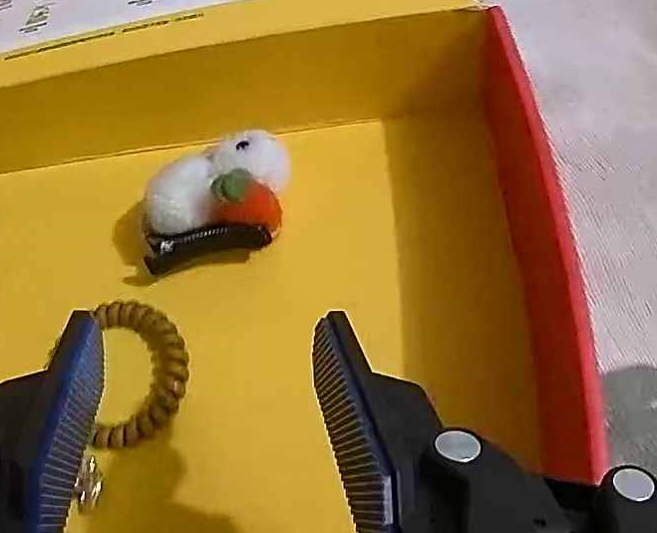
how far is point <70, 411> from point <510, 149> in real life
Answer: Approximately 6.7 inches.
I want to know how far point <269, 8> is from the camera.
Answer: Approximately 8.9 inches.
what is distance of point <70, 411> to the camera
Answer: Approximately 3.5 inches.
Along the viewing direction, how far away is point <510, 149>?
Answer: Approximately 8.2 inches.
